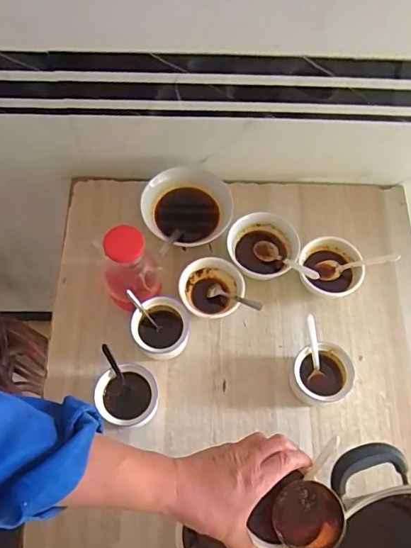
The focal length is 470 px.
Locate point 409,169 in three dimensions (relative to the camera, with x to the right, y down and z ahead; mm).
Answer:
(351, -177, 806)

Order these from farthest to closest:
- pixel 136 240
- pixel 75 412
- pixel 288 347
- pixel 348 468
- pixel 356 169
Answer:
pixel 356 169 → pixel 288 347 → pixel 136 240 → pixel 348 468 → pixel 75 412

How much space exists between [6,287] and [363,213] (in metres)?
1.002

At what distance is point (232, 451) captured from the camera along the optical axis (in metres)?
0.482

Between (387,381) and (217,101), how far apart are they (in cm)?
48.3

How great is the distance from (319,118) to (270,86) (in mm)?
96

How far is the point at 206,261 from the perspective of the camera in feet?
2.379

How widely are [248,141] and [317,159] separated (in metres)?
0.122

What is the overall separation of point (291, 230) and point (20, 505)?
55.0cm

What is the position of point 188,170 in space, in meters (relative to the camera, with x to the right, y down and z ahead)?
(-0.028, -0.167, 0.780)

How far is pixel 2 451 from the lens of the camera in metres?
0.364

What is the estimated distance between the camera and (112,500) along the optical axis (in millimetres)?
408

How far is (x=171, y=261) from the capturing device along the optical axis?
74.9 centimetres

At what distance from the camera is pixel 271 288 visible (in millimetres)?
748

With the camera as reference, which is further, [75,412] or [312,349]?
[312,349]

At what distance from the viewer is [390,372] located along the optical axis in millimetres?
697

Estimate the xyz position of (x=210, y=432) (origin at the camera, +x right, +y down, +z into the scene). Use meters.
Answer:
(0.007, 0.231, 0.656)

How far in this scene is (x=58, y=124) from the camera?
739mm

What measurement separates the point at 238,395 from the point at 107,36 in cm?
50.7

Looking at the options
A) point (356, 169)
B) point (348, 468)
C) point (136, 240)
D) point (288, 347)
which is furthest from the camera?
point (356, 169)

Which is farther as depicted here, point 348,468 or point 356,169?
point 356,169

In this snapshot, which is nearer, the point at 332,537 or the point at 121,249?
the point at 332,537

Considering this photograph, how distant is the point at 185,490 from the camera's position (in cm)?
43.4
